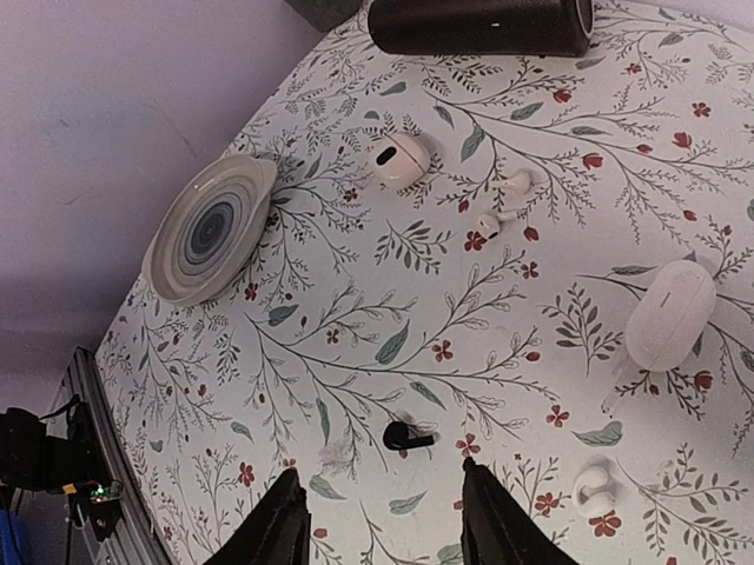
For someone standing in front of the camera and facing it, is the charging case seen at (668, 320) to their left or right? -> Left
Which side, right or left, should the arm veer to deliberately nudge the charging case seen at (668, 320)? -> Right
